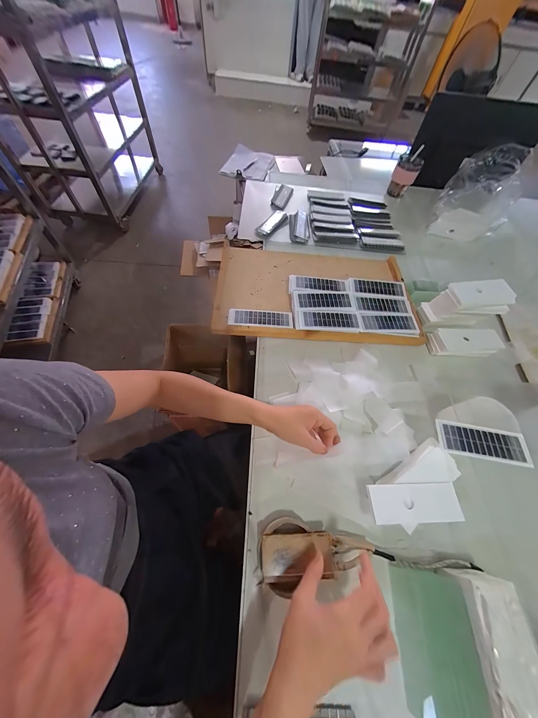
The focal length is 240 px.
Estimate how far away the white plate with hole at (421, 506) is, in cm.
37.3
